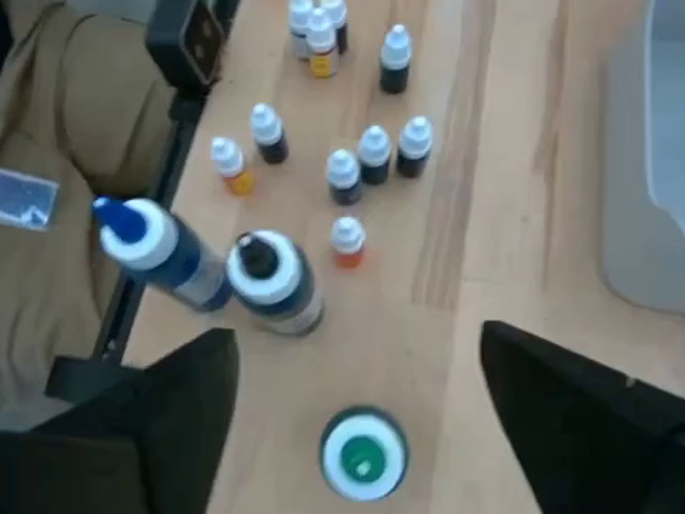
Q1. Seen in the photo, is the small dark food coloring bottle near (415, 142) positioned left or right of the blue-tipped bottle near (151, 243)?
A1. right

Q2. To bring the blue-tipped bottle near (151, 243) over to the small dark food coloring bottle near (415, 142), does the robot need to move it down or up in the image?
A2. up

